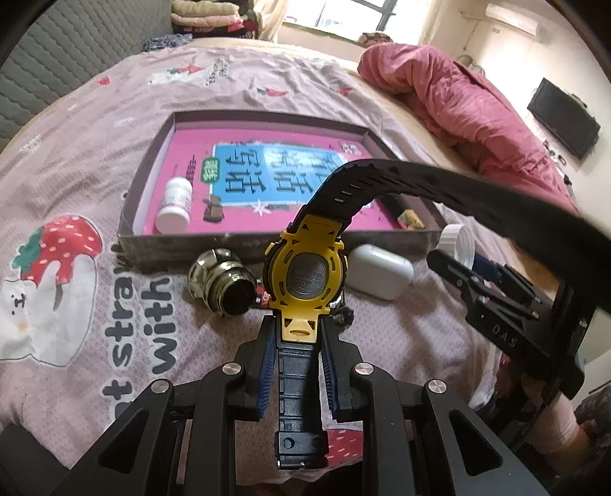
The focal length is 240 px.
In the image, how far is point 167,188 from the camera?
0.552 ft

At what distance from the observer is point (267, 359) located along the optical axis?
84 millimetres

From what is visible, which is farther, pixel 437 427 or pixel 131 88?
pixel 131 88

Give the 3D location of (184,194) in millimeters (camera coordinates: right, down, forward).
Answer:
(-95, -43, 170)

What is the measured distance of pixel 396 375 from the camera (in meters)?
0.16

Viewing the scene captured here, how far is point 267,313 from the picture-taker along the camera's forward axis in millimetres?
165

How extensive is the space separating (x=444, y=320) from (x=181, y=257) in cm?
24.0

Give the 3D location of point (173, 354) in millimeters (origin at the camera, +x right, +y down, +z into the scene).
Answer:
(-83, 66, 123)

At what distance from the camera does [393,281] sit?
190mm

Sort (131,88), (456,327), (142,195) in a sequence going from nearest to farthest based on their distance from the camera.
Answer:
(142,195)
(456,327)
(131,88)

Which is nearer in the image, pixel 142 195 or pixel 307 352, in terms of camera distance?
pixel 307 352

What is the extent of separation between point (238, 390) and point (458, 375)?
0.693 ft

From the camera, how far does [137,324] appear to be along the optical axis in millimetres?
124

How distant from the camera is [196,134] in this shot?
0.885 feet

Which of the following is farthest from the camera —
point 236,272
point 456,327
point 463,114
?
point 463,114

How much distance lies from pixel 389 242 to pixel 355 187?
13.7 cm

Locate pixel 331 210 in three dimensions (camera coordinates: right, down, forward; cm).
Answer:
(1.1, -1.6, 10.2)

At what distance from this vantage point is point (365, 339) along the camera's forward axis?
172 mm

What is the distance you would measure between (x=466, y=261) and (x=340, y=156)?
0.709 ft

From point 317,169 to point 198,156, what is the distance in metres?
0.14

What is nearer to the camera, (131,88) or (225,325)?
(225,325)

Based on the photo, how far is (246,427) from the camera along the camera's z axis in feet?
0.38

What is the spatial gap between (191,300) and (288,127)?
279mm
